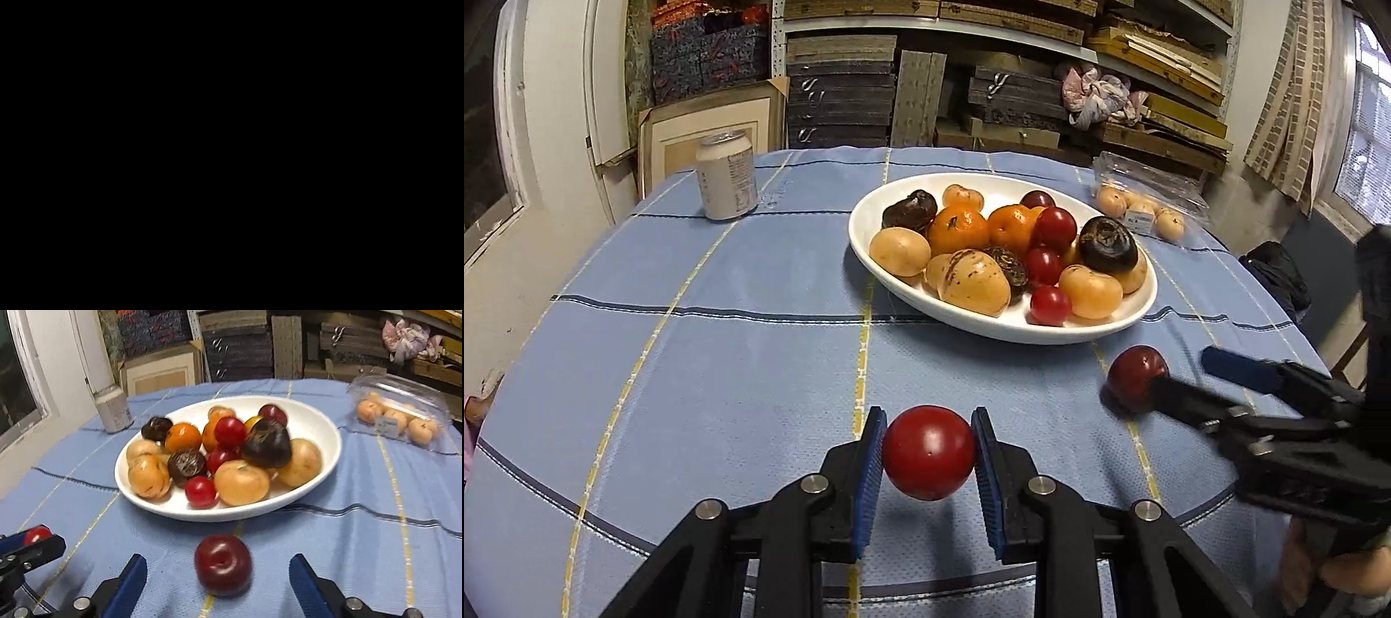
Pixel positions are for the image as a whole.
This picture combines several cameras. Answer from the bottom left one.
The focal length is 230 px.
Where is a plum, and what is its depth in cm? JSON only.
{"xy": [223, 565], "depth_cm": 13.3}
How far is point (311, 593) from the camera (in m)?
0.082
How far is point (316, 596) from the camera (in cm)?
7.7
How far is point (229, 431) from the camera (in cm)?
20.5
